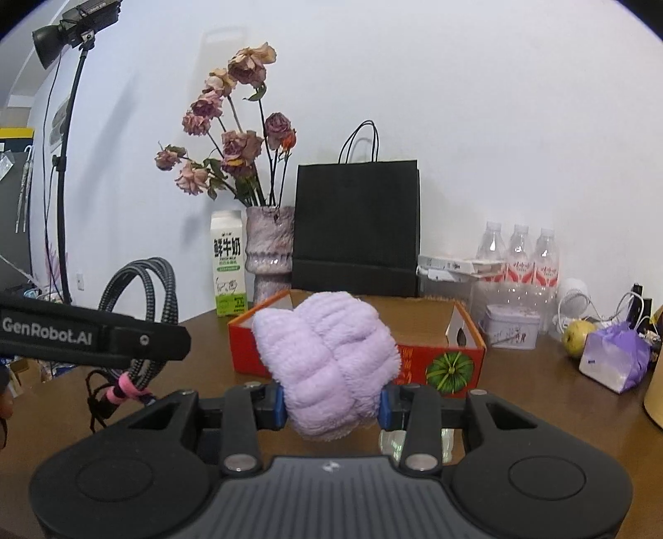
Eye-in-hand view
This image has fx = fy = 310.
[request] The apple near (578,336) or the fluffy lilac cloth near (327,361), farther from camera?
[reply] the apple
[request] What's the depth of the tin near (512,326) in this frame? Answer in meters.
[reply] about 0.486 m
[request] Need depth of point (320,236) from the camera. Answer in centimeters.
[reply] about 61.1 cm
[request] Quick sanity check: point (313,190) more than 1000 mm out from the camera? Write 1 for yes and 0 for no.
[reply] 0
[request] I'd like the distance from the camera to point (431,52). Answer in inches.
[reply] about 20.6 in
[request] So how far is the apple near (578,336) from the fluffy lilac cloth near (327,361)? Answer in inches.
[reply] about 20.3 in
